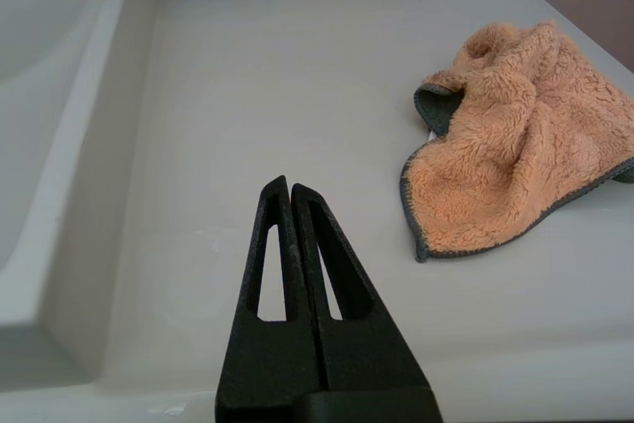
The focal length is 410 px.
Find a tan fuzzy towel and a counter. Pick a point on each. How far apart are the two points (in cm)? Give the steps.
Tan fuzzy towel: at (527, 141), depth ≈ 22.5 cm
Counter: at (299, 96), depth ≈ 29.2 cm
Difference across the image ≈ 12.9 cm
Depth difference = 29.2 - 22.5 = 6.7 cm
Total distance = sqrt(difference across the image^2 + depth difference^2) = sqrt(12.9^2 + 6.7^2) = 14.5 cm
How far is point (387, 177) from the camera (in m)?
0.246
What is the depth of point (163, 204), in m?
0.245
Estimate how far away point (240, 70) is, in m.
0.314
